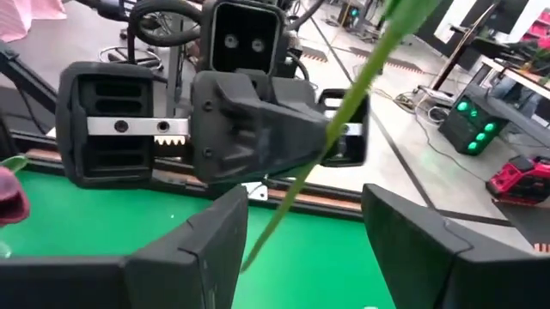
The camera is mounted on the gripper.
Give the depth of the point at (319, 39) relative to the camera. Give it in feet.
Approximately 15.0ft

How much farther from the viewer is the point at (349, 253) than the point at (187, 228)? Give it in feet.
Approximately 1.4ft

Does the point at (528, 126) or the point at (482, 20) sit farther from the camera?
The point at (482, 20)

